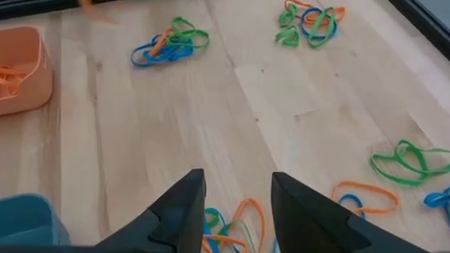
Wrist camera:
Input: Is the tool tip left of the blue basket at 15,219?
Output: no
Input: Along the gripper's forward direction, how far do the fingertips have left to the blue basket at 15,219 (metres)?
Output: Approximately 0.143 m.
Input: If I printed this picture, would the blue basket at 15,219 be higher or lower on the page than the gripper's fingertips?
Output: Lower.
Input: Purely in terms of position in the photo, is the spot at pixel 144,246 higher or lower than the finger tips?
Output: Lower.
